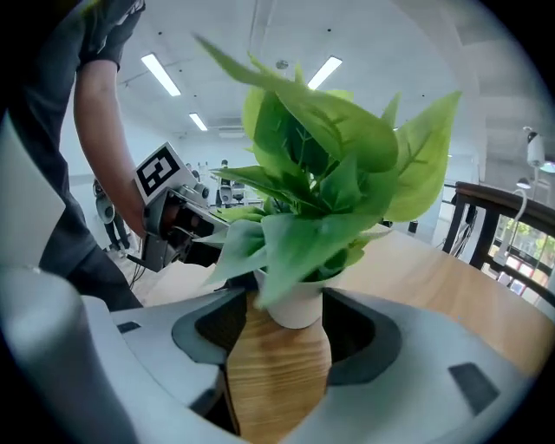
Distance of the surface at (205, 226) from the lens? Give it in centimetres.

Approx. 14.9 cm

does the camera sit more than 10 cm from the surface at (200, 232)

Yes

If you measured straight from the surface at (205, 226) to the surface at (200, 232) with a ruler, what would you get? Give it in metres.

Approx. 0.010 m

